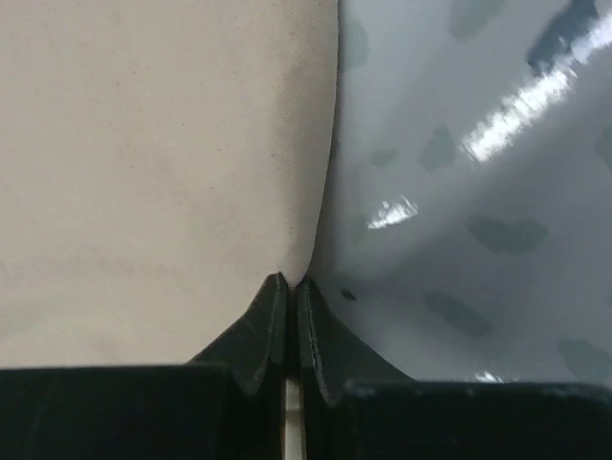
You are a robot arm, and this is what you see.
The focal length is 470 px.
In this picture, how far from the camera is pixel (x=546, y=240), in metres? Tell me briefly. About 0.118 m.
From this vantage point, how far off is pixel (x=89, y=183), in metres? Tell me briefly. Looks like 0.191 m.
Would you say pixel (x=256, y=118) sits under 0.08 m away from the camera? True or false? false
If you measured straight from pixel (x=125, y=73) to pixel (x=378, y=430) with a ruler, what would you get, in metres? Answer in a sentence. They're about 0.169 m apart.
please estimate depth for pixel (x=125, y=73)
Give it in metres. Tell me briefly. Around 0.169 m.
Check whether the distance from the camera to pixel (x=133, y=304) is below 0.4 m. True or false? true
